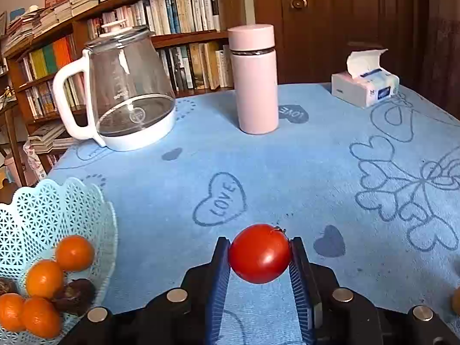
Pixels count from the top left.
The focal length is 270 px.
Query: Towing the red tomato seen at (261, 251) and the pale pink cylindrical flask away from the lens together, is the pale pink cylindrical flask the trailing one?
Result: No
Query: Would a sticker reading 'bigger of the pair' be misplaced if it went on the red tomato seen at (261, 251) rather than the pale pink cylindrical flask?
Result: Yes
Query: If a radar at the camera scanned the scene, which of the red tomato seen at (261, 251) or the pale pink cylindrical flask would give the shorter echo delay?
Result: The red tomato
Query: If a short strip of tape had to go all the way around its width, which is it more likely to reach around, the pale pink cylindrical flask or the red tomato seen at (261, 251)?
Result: The red tomato
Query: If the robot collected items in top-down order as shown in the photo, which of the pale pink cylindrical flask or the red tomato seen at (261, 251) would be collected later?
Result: The red tomato
